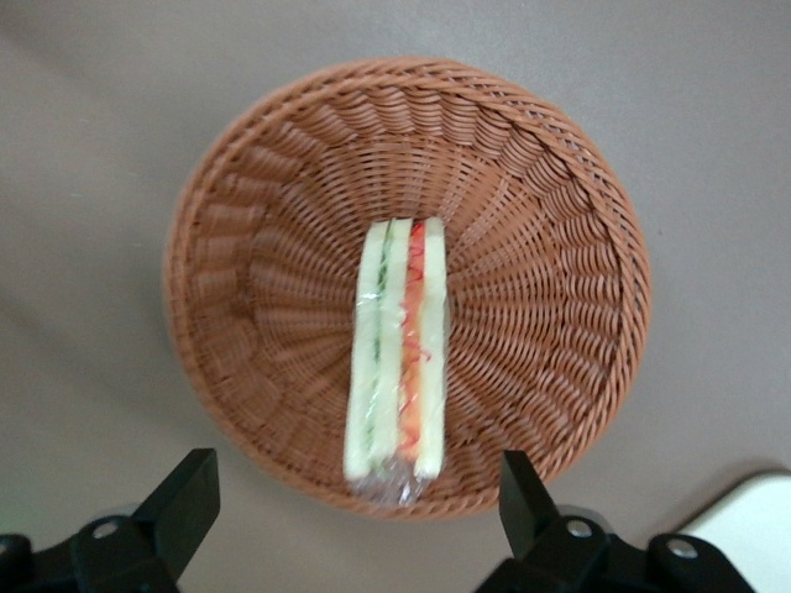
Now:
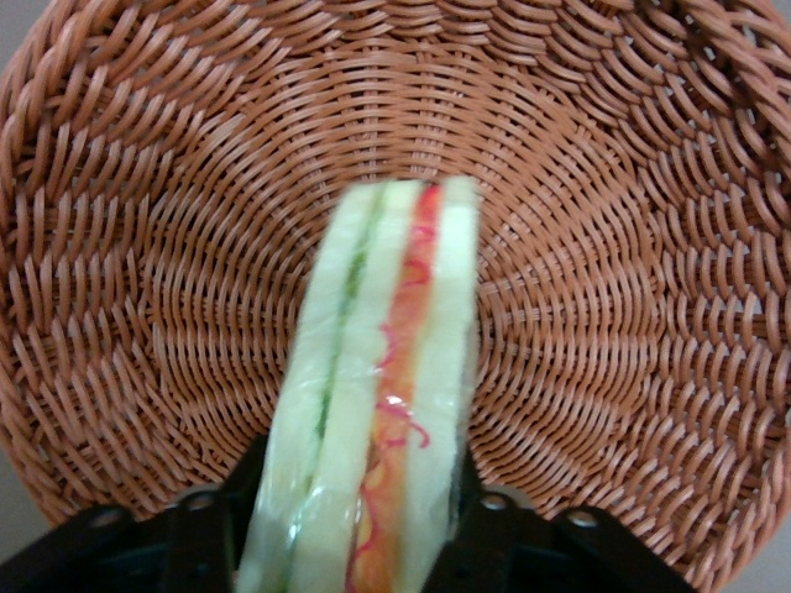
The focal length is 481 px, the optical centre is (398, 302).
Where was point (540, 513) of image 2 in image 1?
[498, 414]
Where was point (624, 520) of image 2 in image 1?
[545, 411]
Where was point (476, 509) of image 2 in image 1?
on the gripper
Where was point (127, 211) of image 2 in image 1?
[241, 242]
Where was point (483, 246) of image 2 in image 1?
[449, 251]
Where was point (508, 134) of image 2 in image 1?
[458, 186]
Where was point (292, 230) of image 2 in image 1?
[335, 247]
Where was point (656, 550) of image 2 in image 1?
[559, 426]
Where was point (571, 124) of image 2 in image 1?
[496, 177]
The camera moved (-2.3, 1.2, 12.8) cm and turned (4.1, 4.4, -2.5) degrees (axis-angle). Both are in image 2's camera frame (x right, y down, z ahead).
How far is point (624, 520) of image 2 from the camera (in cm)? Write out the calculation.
Same point in image 1: (545, 411)
Lens distortion: small
With the camera's turn undone = (545, 411) rotated by (-4.1, -4.4, 2.5) degrees = (502, 451)
Parallax in x = 502 - 624 = -122 px
Pixels from centre = 502 - 398 = 104 px
Depth = (focal length * move right - pixels from centre * move ahead) / parallax = (481 * (-2.3) - 104 * 12.8) / (-122) = (-1106.3 - 1331.2) / (-122) = -2437.5 / (-122) = 20.0 cm
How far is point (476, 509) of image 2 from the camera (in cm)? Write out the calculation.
Same point in image 1: it moves with the camera, so can't triangulate
Depth ≈ 10.9 cm
